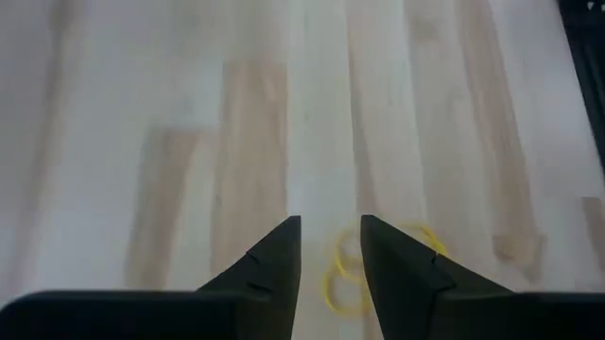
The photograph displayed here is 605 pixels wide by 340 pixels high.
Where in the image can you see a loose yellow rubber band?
[346, 277]

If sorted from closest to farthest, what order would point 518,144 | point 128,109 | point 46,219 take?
point 46,219 < point 128,109 < point 518,144

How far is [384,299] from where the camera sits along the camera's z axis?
3.33 inches

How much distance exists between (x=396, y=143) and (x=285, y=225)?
0.129m

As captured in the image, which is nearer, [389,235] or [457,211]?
[389,235]

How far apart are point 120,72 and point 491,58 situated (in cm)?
25.9

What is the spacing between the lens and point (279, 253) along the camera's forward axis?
75 millimetres

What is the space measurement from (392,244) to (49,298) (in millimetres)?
70

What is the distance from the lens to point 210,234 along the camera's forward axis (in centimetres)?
17.2

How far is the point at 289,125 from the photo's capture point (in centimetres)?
19.5

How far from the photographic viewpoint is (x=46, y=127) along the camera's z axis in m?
0.176

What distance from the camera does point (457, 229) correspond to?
0.191m

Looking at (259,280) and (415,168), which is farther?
(415,168)

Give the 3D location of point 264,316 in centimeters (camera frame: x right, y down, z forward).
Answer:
(-0.7, 2.3, 4.9)

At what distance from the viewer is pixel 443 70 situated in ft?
0.720

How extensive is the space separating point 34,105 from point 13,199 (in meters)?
0.056

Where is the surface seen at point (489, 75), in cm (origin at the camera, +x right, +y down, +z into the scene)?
(13.5, -7.2, 22.3)

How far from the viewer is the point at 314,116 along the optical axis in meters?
0.198
